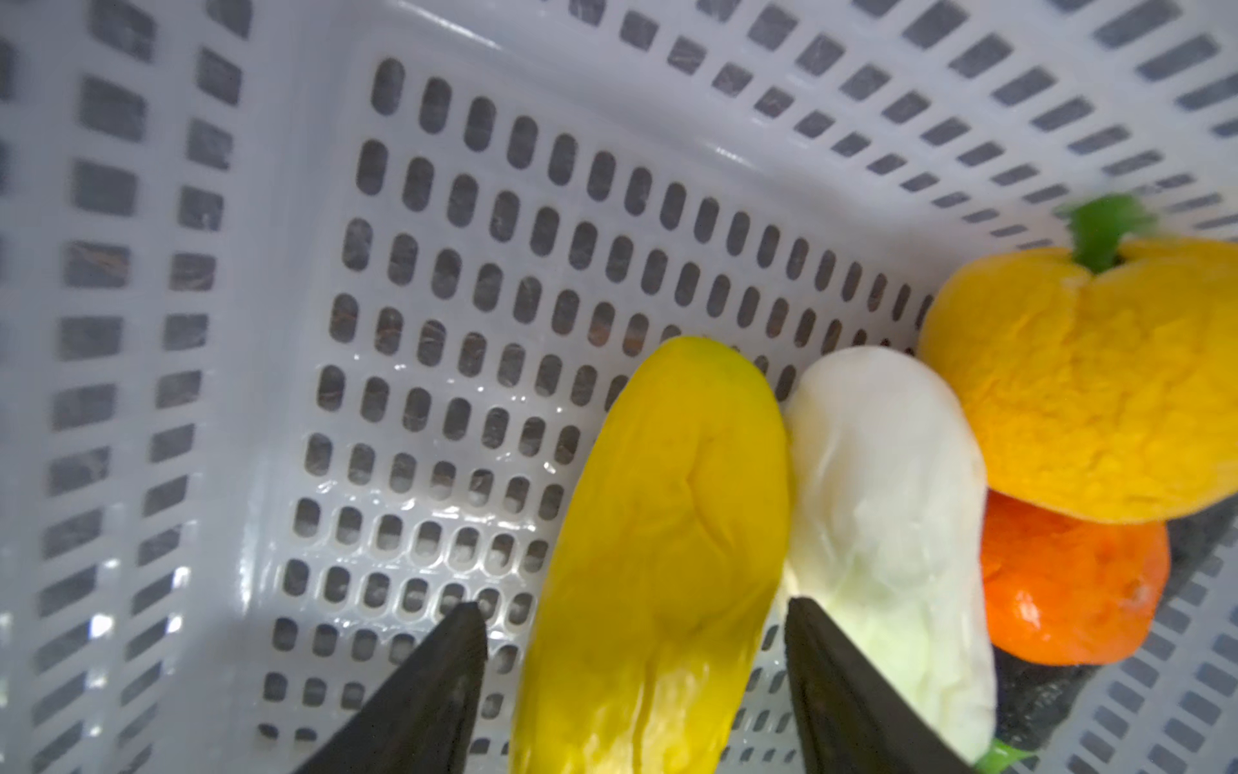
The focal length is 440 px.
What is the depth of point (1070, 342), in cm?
8.4
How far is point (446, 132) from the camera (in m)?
0.096
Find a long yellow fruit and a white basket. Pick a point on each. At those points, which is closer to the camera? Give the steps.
Long yellow fruit: pixel (672, 541), depth ≈ 8.4 cm
White basket: pixel (810, 149), depth ≈ 10.6 cm
Comparison: 8.4 < 10.6
Answer: long yellow fruit
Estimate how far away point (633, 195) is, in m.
0.107
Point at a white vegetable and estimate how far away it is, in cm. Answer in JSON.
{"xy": [887, 460], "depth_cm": 8.5}
